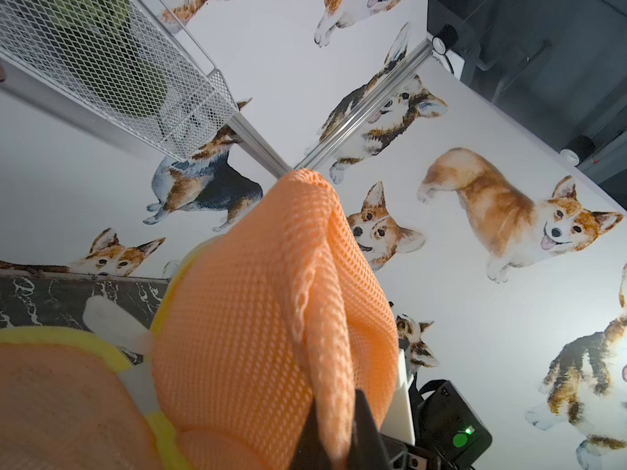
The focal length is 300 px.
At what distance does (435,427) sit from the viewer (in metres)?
0.329

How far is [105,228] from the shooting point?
617 millimetres

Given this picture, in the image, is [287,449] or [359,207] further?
[359,207]

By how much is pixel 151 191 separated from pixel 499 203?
782 millimetres

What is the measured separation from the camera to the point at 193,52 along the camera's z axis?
476 mm

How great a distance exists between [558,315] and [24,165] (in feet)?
3.250

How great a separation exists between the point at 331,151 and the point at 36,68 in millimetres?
672

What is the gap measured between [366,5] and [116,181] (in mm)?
579

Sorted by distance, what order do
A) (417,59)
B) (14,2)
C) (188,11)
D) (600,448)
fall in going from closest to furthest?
(14,2) → (188,11) → (600,448) → (417,59)

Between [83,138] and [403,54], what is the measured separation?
0.753 m

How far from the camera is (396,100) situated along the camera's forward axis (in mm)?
846

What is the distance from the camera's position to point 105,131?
488 millimetres

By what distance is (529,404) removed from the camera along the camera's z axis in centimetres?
61.1

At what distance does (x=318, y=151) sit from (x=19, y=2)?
66.4 cm

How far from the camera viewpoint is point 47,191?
500 mm

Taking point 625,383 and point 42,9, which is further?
point 625,383

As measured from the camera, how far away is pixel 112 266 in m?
0.700

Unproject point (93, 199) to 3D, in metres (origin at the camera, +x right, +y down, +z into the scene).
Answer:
(-0.375, -0.058, 0.559)

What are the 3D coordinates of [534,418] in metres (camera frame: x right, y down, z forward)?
(0.478, 0.370, 0.603)

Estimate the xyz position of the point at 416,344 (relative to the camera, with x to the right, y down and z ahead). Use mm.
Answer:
(252, 248, 709)

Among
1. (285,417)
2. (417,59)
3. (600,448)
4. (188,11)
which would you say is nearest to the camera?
(285,417)

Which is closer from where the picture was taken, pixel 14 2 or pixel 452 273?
pixel 14 2

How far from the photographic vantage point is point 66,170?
49.3 cm
